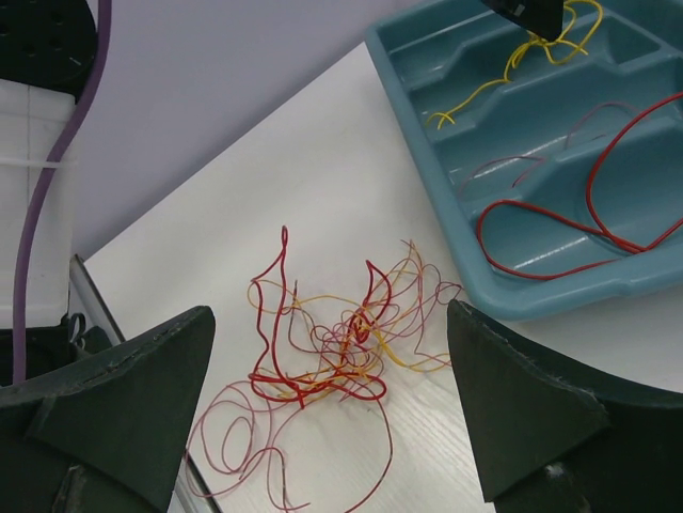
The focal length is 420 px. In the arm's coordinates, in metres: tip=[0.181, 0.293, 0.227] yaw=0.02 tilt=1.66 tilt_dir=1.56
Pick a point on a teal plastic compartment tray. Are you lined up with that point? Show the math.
Teal plastic compartment tray: pixel (556, 117)
Going straight down, the gripper lands at: (440, 488)
Error right in the image ≈ 0.186 m
Error up in the image ≈ 0.318 m
Image right, in the arm's axes = (cos(yaw), sin(yaw)) = (cos(0.02), sin(0.02)) = (1.000, 0.020)
Image up, in the arm's axes = (-sin(yaw), cos(yaw)) = (-0.020, 1.000)
Move = error right × image right + error up × image up = 0.186 × (1.000, 0.020) + 0.318 × (-0.020, 1.000) = (0.180, 0.322) m
Goal = tip + move = (0.181, 0.293) + (0.180, 0.322) = (0.361, 0.615) m
Distance to move = √(0.180² + 0.322²) = 0.369 m
Lined up (within 0.02 m)? 0.369 ≥ 0.02, so no
